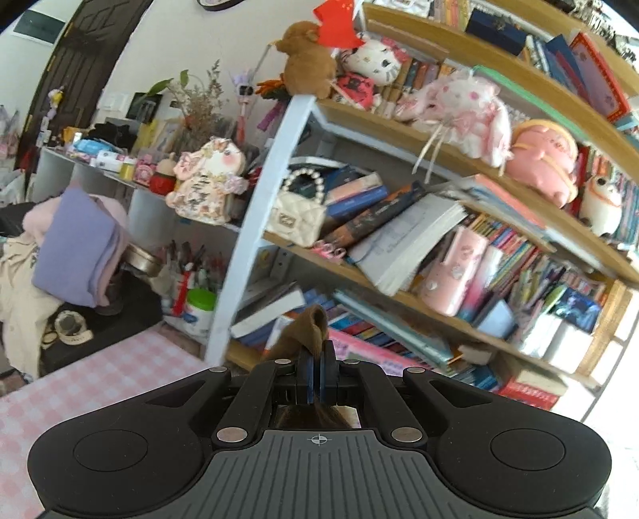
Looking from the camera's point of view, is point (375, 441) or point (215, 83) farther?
point (215, 83)

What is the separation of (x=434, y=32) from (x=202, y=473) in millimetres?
739

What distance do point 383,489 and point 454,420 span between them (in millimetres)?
28

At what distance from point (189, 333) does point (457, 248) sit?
64.4 cm

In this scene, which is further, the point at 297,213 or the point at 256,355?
the point at 256,355

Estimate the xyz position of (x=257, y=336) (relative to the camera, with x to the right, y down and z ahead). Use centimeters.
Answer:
(-14.8, 14.4, 68.6)

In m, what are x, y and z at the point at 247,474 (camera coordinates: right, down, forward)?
(-0.014, 0.038, 0.047)

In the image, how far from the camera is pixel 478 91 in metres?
0.406

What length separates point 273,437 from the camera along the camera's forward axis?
5.8cm

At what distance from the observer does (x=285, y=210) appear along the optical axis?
564mm

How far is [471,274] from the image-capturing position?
0.506 m

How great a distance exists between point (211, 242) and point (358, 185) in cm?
53.0

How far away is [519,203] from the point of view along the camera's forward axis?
44.5cm

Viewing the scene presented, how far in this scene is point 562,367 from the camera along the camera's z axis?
47.3cm

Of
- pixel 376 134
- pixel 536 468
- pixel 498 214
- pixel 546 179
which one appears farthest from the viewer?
pixel 376 134

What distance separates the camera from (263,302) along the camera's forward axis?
2.092 feet

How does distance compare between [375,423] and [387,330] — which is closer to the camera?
[375,423]

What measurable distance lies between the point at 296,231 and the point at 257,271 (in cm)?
23.0

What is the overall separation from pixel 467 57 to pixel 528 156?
0.282 meters

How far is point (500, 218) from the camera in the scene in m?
0.500

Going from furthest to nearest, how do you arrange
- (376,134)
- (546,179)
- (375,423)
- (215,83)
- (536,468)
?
(215,83) > (376,134) > (546,179) > (375,423) > (536,468)

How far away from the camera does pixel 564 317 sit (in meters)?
0.457

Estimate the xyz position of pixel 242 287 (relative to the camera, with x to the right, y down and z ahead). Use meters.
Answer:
(-0.158, 0.025, 0.592)
